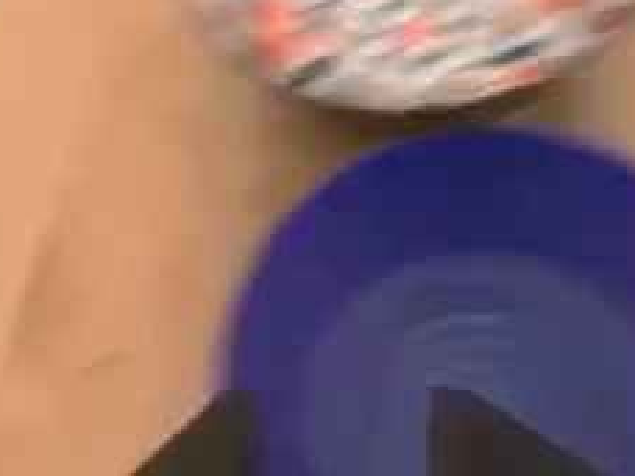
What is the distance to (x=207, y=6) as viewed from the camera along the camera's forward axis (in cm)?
22.8

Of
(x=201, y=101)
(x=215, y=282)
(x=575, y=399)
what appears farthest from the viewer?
(x=201, y=101)

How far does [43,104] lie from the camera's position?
287mm

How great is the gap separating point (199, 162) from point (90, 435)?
8.7cm

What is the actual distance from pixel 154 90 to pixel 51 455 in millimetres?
117

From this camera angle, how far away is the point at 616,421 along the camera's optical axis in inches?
8.87

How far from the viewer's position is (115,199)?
0.884 feet

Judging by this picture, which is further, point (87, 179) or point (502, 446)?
point (87, 179)

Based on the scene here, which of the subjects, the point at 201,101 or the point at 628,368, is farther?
the point at 201,101

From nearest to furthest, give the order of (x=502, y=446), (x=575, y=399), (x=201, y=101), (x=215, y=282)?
(x=502, y=446) < (x=575, y=399) < (x=215, y=282) < (x=201, y=101)

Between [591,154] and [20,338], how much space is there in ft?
0.53

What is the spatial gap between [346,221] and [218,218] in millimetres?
48

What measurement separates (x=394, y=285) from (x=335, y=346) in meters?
0.02

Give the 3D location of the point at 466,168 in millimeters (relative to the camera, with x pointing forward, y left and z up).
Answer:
(233, -37, 17)

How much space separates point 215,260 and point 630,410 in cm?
11.7

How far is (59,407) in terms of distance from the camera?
0.24 metres

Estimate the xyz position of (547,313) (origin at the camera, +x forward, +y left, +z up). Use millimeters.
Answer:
(239, -60, -20)

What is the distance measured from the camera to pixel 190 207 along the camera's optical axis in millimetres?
266

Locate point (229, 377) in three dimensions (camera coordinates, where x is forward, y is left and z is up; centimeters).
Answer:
(21.5, 2.1, -3.3)

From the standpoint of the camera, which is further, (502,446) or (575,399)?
(575,399)

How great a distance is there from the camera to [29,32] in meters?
0.30

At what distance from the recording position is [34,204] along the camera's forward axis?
271 millimetres

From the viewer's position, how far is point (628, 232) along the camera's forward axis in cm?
22.7
